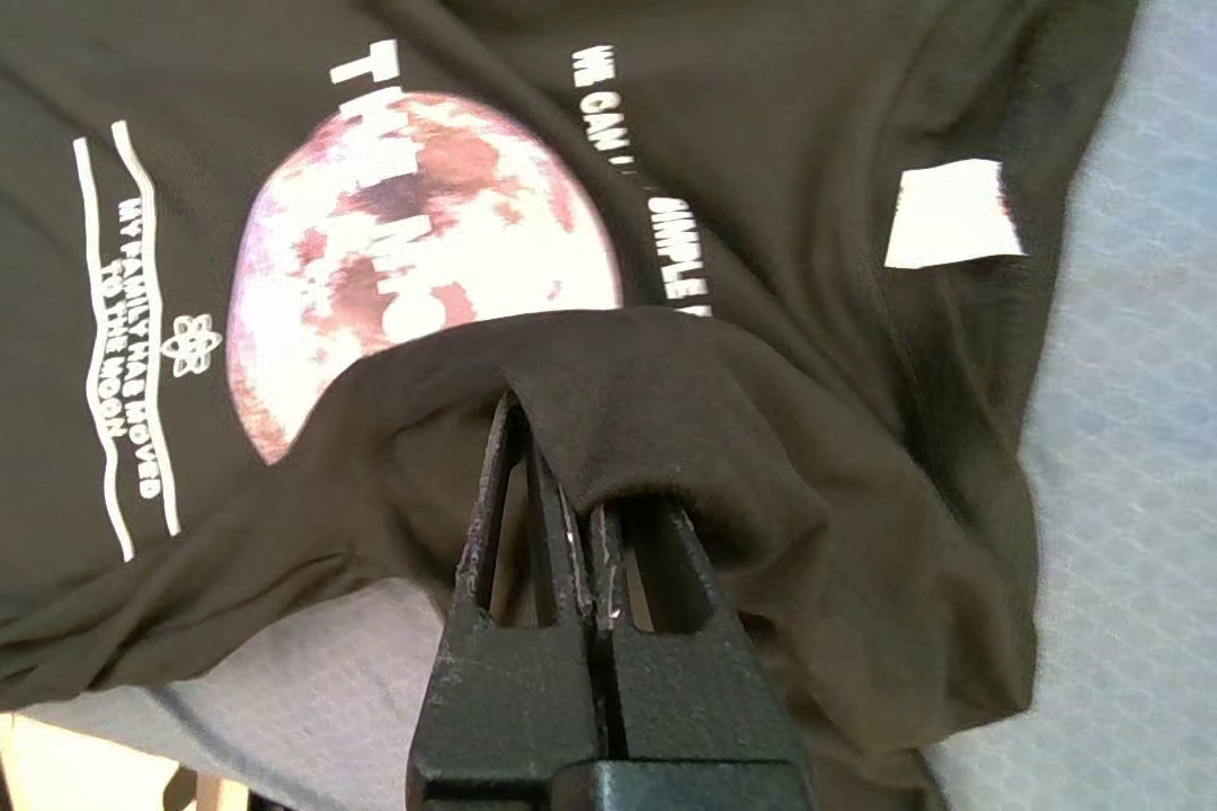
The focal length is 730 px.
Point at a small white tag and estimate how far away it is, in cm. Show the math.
Location: (951, 212)
Edges: (942, 164), (955, 262)
Apparent size = sqrt((955 - 942)**2 + (262 - 164)**2) = 99 px
Physical size ~ 2.5 cm
Depth = focal length * physical size / apparent size = 730 * 2.5 / 99 = 18.4 cm
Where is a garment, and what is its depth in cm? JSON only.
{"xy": [160, 215], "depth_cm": 26.3}
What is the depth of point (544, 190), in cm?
21.4
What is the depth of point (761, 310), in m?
0.19
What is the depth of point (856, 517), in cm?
16.0
